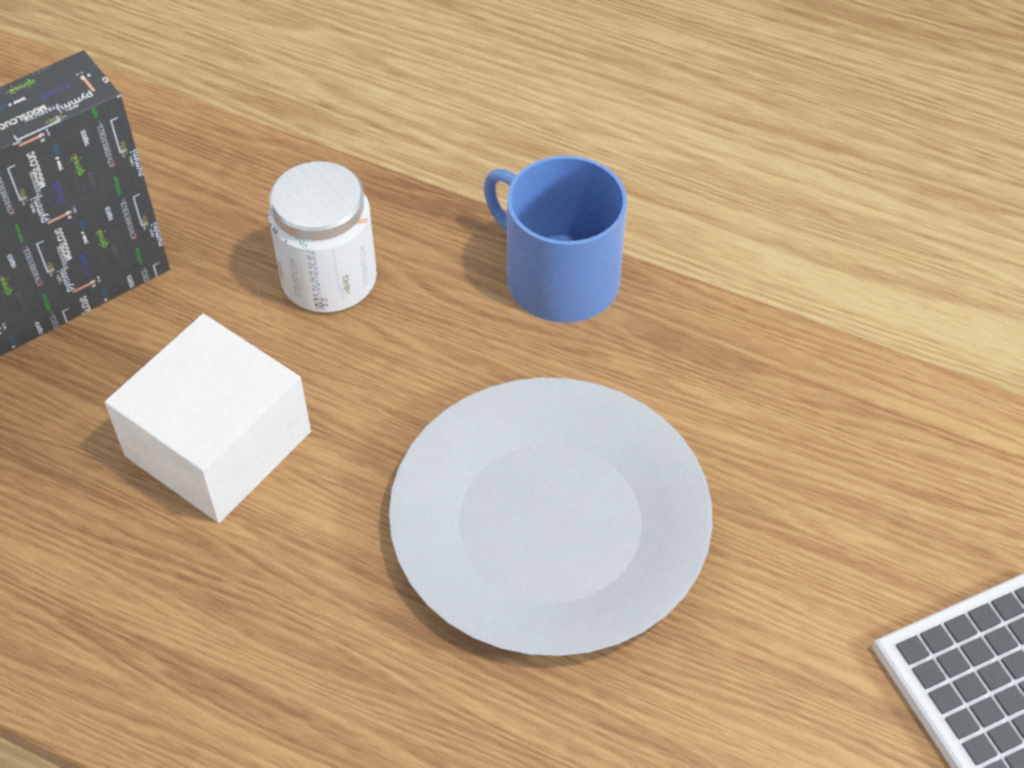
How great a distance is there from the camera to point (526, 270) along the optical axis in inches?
45.40

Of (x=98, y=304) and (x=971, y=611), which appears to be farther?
(x=98, y=304)

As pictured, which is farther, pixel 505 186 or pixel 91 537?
pixel 505 186

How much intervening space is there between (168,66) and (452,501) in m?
1.676

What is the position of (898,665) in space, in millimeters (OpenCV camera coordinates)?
(254, 185, 1001)

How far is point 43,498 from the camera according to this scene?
109.2cm

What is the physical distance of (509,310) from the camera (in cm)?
119.3

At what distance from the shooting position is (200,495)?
3.488 ft

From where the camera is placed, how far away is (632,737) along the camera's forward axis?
3.236ft

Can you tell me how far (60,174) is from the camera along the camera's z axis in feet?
3.540

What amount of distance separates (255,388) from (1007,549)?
539 mm

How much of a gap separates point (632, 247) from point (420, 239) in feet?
3.648

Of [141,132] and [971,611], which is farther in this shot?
[141,132]

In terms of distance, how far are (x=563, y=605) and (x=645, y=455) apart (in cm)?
13.3

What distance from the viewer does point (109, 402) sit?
3.464 ft

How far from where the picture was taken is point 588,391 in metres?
1.123

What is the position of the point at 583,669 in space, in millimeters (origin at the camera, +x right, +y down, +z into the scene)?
(48, 190, 1014)
